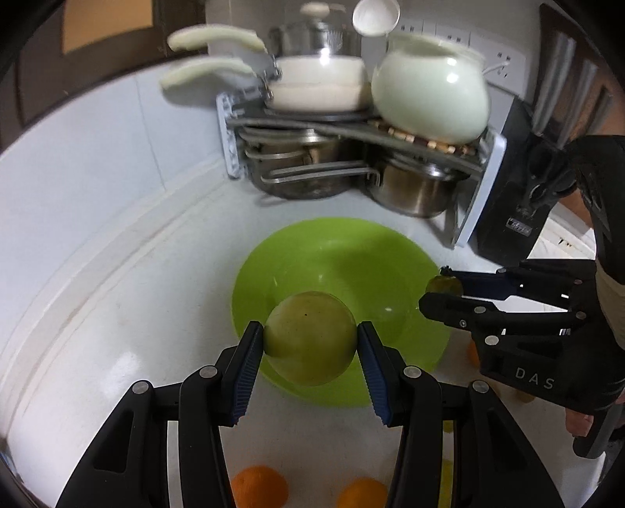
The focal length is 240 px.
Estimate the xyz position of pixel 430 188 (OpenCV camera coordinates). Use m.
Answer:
(0.171, -0.107, 0.298)

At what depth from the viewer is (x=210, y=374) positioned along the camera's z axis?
73 millimetres

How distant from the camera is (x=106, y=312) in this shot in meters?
0.221

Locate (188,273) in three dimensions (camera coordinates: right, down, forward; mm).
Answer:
(-148, 11, 267)

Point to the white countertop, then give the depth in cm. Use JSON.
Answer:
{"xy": [129, 297], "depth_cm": 23.9}

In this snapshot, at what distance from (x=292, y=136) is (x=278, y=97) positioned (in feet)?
0.235

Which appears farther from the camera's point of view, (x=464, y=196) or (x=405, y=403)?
(x=464, y=196)

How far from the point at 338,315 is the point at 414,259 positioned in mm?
185

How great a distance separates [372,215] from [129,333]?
0.358m

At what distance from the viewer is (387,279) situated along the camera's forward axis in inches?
10.00

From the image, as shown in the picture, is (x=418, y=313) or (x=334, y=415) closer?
(x=334, y=415)

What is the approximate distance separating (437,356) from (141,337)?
0.294 meters

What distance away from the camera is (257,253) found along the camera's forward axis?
26.1 centimetres

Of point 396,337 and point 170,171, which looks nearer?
point 396,337

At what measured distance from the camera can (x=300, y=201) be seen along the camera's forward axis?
36.6 cm

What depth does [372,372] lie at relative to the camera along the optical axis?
8.8 cm

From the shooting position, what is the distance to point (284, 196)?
1.198 ft

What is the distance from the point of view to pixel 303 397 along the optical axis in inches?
6.28
